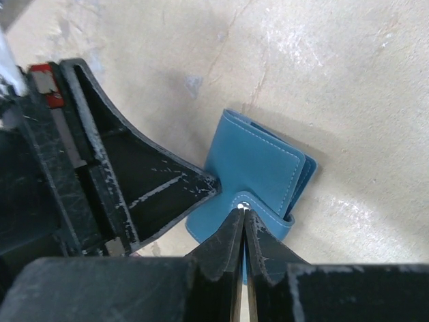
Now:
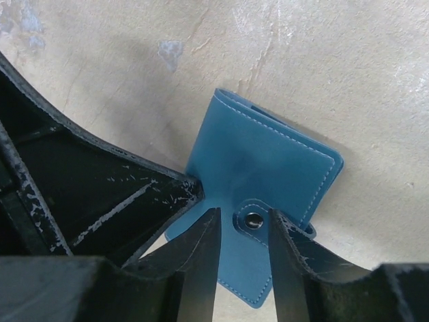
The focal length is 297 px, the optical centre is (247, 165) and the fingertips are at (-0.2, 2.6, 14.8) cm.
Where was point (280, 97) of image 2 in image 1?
[272, 115]
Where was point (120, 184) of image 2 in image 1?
[160, 173]
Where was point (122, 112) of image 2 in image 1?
[157, 129]
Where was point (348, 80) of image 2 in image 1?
[320, 101]
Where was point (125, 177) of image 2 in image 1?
[164, 169]
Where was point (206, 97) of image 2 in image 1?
[218, 116]
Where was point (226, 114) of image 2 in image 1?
[232, 129]
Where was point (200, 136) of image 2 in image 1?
[213, 145]
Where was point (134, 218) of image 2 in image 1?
[169, 198]
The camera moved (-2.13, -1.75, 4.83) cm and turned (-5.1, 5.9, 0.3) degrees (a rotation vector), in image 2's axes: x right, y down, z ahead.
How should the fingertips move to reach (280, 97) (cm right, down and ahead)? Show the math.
Same point in image 1: (272, 115)
Lens distortion: small
Without the rotation = (272, 115) rotated by (5.1, -5.9, -0.3) degrees = (241, 87)
Disparity in x = 241 - 280 = -39 px
Pixels from centre = 241 - 247 = -6 px
Depth = (focal length · move right - pixels from centre · move ahead) / disparity = (297 · (-2.13) - (-6) · 4.83) / (-39) = (-632.61 - (-28.98)) / (-39) = -603.63 / (-39) = 15.5 cm
Right of the camera = (x - centre x) · depth / focal length = (280 - 247) · 15.5 / 297 = 1.7 cm
Down from the camera = (y - centre y) · depth / focal length = (97 - 165) · 15.5 / 297 = -3.5 cm
Offset = (right, down, depth) - fingertips = (1.7, -3.5, 15.5) - (-0.2, 2.6, 14.8) = (1.9, -6.1, 0.7) cm
Between the fingers? no
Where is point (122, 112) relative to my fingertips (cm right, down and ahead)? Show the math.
Same point in image 1: (157, 129)
Lens distortion: small, but the parallax is too slight for a reliable depth
Depth by eye ≈ 19.3 cm
Right of the camera = (x - centre x) · depth / focal length = (122 - 247) · 19.3 / 297 = -8.1 cm
Down from the camera = (y - centre y) · depth / focal length = (112 - 165) · 19.3 / 297 = -3.4 cm
Offset = (right, down, depth) - fingertips = (-8.1, -3.4, 19.3) - (-0.2, 2.6, 14.8) = (-7.9, -6.0, 4.5) cm
Between the fingers? no
